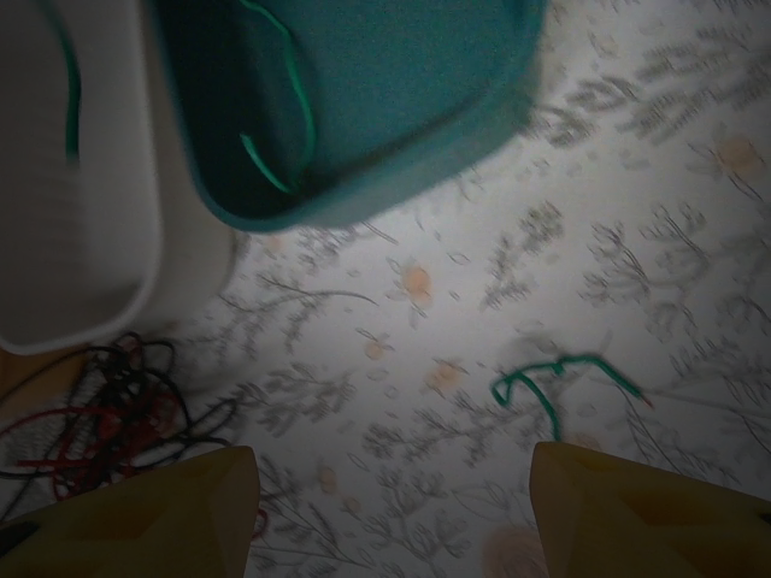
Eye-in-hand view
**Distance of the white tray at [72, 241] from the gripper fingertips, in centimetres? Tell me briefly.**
From the end effector fingertips to the white tray at [72, 241] it is 34.6 cm.

